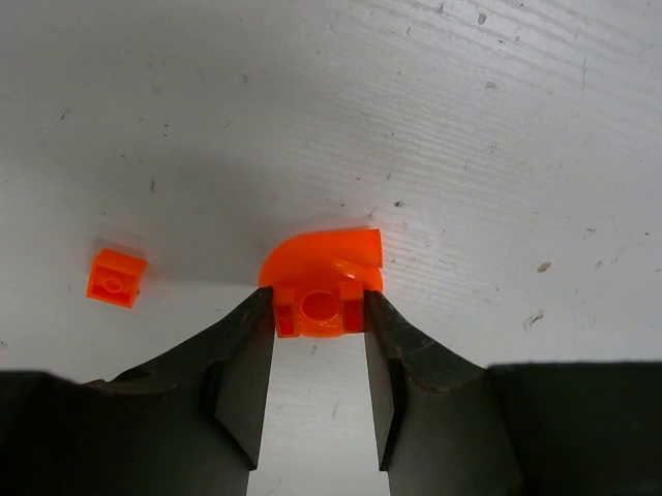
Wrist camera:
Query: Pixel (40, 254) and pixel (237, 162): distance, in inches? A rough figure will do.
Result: Roughly 3 in.
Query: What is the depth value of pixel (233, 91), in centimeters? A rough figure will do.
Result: Roughly 12 cm.
